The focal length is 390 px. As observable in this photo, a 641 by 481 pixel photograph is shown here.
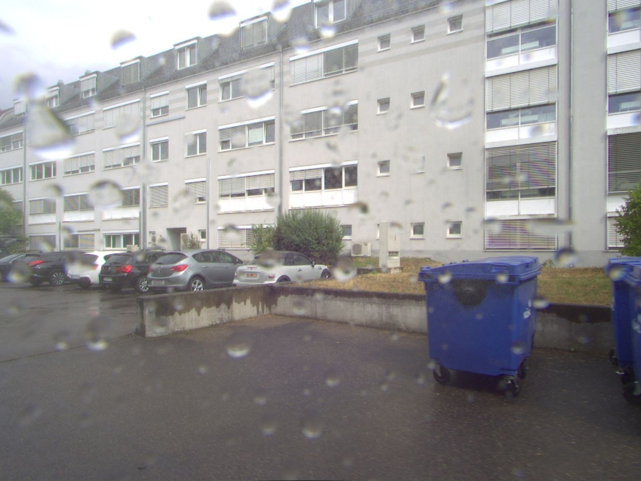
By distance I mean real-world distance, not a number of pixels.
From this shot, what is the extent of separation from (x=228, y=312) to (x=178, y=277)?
4.64 metres

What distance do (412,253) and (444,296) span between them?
50.6 feet

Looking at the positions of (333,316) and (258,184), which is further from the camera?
(258,184)

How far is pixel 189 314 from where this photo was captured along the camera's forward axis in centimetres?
682

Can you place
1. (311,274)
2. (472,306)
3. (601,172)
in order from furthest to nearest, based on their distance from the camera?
(601,172) → (311,274) → (472,306)

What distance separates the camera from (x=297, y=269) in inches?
460

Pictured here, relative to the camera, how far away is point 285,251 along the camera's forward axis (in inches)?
668

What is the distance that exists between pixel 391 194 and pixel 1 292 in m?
16.5

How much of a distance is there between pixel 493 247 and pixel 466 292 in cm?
1511

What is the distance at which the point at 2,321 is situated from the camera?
7.76m

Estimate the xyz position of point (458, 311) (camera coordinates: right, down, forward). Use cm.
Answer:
(144, 71, 418)

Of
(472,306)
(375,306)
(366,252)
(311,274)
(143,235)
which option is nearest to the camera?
(472,306)

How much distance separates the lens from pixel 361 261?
18.7 metres

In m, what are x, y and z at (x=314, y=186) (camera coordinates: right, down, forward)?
(-0.43, -3.41, 25.69)

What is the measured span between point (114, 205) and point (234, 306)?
26.1 meters

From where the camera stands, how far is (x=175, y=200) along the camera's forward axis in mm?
26477

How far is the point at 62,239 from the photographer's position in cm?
3212

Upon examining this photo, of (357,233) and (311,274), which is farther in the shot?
(357,233)

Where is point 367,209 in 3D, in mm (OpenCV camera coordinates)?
(2372, -1530, 20442)

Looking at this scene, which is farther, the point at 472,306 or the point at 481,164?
the point at 481,164

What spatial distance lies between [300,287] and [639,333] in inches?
218

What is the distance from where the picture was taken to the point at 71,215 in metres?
31.9

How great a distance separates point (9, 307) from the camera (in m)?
10.1
